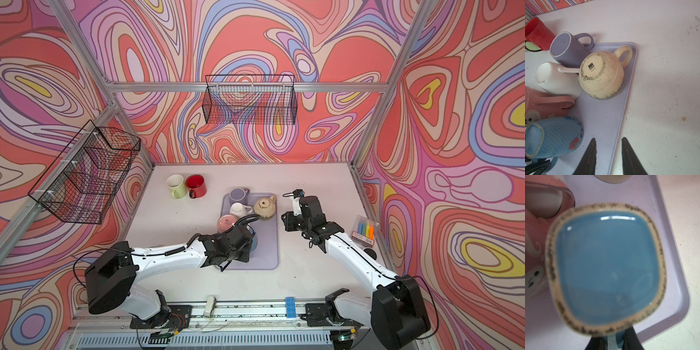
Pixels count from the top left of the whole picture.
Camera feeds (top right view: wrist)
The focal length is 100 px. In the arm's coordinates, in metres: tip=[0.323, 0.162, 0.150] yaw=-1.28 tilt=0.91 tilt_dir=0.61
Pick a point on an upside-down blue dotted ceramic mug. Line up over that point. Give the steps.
Upside-down blue dotted ceramic mug: pixel (557, 133)
Where the gripper would land: (629, 134)
Gap right in the image ≈ -0.124 m
Gap up in the image ≈ 0.005 m
Image right, in the arm's axes = (cos(yaw), sin(yaw)) = (cos(-1.28), sin(-1.28)) = (0.287, -0.958)
Image up, in the arm's axes = (-sin(yaw), cos(yaw)) = (0.958, 0.287)
Move = gap right * image right + gap up * image up = -0.124 * (0.287, -0.958) + 0.005 * (0.958, 0.287) = (-0.031, 0.120) m
Target = tip + move = (0.323, 0.162) + (-0.031, 0.120) = (0.292, 0.282) m
Distance to move = sqrt((-0.031)^2 + 0.120^2) = 0.124 m
Lined up before moving (within 0.02 m)? 0.124 >= 0.02, so no
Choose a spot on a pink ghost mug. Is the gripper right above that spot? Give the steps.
Pink ghost mug: pixel (533, 103)
Where the gripper would land: (629, 134)
Gap right in the image ≈ -0.175 m
Gap up in the image ≈ 0.059 m
Image right, in the arm's axes = (cos(yaw), sin(yaw)) = (cos(-1.28), sin(-1.28)) = (0.287, -0.958)
Image up, in the arm's axes = (-sin(yaw), cos(yaw)) = (0.958, 0.287)
Move = gap right * image right + gap up * image up = -0.175 * (0.287, -0.958) + 0.059 * (0.958, 0.287) = (0.006, 0.185) m
Target = tip + move = (0.323, 0.162) + (0.006, 0.185) = (0.329, 0.347) m
Distance to move = sqrt(0.006^2 + 0.185^2) = 0.185 m
Lined up (within 0.02 m)? 0.185 >= 0.02, so no
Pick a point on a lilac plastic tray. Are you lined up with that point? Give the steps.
Lilac plastic tray: pixel (605, 109)
Where the gripper would land: (629, 134)
Gap right in the image ≈ -0.054 m
Gap up in the image ≈ 0.055 m
Image right, in the arm's axes = (cos(yaw), sin(yaw)) = (cos(-1.28), sin(-1.28)) = (0.287, -0.958)
Image up, in the arm's axes = (-sin(yaw), cos(yaw)) = (0.958, 0.287)
Move = gap right * image right + gap up * image up = -0.054 * (0.287, -0.958) + 0.055 * (0.958, 0.287) = (0.037, 0.068) m
Target = tip + move = (0.323, 0.162) + (0.037, 0.068) = (0.360, 0.230) m
Distance to move = sqrt(0.037^2 + 0.068^2) = 0.077 m
Lined up (within 0.02 m)? 0.077 >= 0.02, so no
